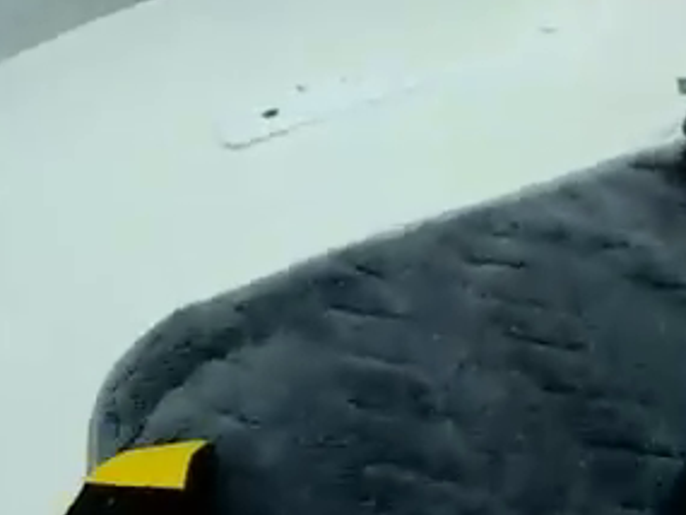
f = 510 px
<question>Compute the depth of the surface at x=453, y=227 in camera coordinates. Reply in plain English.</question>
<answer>The surface at x=453, y=227 sits about 179 mm away.</answer>
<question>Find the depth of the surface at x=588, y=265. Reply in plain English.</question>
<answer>Roughly 155 mm from the viewpoint.</answer>
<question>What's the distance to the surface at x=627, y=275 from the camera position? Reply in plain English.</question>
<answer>Depth: 149 mm.</answer>
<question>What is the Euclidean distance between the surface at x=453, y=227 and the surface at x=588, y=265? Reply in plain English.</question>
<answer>About 50 mm, straight-line.</answer>
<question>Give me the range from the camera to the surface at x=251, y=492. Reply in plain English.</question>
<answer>Its depth is about 115 mm.</answer>
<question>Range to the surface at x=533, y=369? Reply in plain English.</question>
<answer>Around 130 mm.</answer>
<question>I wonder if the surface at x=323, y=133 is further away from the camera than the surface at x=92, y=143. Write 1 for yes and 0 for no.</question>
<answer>0</answer>
